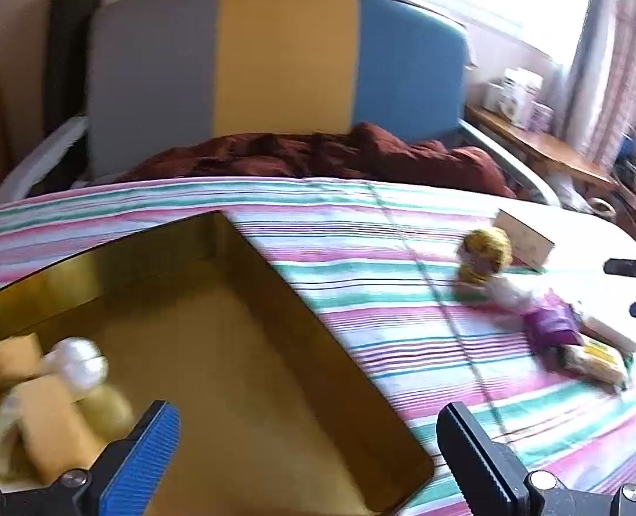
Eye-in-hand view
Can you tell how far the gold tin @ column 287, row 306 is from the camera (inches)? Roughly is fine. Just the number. 10
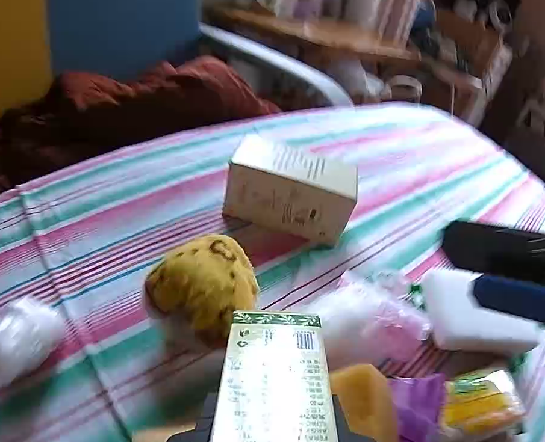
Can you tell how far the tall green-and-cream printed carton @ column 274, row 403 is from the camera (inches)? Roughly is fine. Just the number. 3
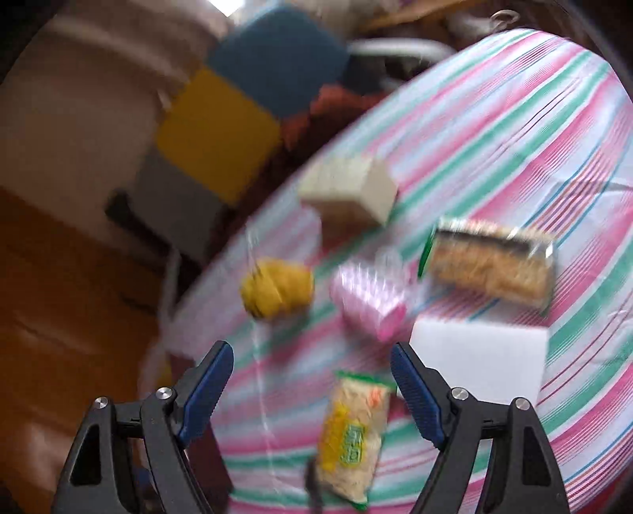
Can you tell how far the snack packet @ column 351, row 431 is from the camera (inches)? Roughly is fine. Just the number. 6
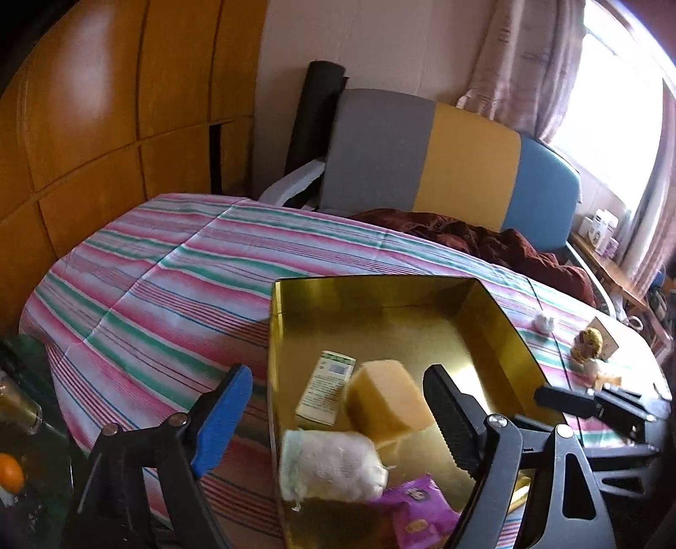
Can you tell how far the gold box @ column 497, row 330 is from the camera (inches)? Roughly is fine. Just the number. 11
